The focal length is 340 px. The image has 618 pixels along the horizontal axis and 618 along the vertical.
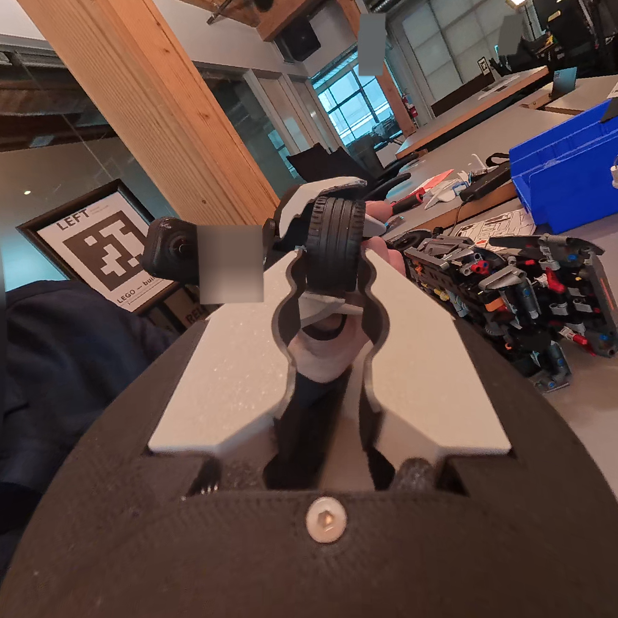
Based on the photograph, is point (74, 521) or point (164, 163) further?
point (164, 163)

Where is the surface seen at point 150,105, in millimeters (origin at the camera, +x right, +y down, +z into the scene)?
(-323, -426, 697)

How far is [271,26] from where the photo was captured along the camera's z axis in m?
4.46

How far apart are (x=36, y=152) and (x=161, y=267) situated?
294.4cm

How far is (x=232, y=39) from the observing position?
3.86 meters

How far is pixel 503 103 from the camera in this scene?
1535mm

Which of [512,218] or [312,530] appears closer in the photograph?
[312,530]

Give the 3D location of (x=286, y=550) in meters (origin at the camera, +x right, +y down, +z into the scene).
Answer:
(-0.003, 0.032, 0.049)

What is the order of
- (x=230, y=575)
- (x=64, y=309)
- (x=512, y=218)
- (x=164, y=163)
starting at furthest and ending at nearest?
(x=164, y=163) > (x=512, y=218) > (x=64, y=309) > (x=230, y=575)

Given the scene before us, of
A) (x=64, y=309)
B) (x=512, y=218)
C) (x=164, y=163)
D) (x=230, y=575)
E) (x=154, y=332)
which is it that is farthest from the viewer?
(x=164, y=163)

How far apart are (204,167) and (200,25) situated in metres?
3.87

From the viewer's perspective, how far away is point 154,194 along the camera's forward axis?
2805mm

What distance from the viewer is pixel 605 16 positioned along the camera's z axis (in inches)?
43.49

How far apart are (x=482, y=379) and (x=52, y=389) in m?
0.42

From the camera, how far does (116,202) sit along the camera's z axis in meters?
0.88

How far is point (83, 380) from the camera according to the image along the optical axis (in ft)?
1.28

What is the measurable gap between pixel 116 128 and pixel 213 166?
9.32 inches

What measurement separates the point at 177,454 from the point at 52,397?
0.38m

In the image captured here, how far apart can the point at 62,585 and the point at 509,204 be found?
2.523ft

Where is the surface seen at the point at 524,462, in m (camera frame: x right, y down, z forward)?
(0.039, 0.027, 0.061)

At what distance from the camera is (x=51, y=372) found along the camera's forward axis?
1.226 ft

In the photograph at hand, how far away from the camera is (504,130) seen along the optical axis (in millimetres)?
1094

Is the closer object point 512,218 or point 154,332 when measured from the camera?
point 154,332
